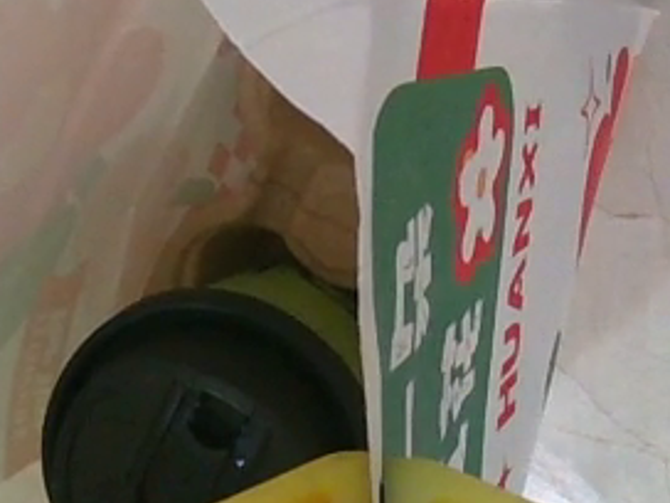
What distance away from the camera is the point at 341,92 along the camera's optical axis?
0.267 feet

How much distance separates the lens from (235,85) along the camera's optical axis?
346mm

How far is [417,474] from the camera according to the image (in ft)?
0.286

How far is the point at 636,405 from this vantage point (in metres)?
0.350

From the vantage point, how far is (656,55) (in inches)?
12.70

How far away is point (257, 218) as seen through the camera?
0.338m

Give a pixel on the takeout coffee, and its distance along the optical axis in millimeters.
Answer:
(200, 422), 227 millimeters

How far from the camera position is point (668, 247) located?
0.336 m

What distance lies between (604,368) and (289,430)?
168 mm

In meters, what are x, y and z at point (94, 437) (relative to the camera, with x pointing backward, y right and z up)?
(-0.232, -0.055, -0.042)

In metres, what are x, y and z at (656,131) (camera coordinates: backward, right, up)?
(-0.328, 0.111, 0.041)

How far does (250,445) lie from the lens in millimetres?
223
